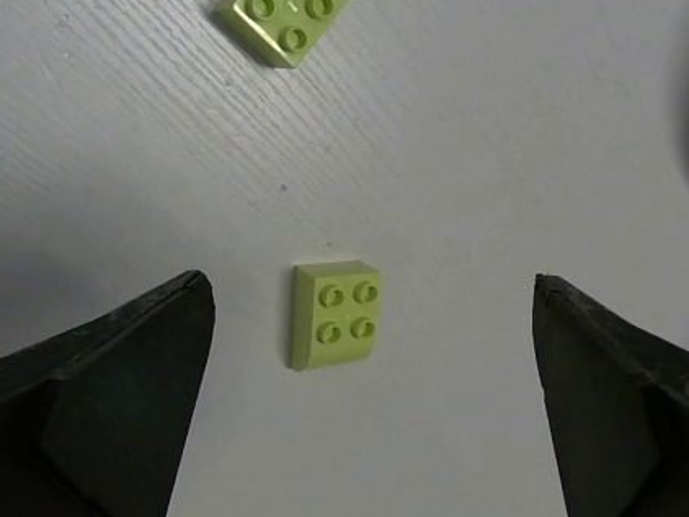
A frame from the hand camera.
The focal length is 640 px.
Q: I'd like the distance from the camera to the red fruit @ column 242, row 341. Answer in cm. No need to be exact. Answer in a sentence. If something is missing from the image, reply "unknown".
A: unknown
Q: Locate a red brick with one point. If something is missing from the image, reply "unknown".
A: unknown
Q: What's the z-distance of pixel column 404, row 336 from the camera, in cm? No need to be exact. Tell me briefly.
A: Approximately 32 cm.
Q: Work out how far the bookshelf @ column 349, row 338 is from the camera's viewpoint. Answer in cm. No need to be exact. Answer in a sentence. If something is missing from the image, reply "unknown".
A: unknown
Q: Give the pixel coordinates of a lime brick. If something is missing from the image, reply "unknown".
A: column 337, row 313
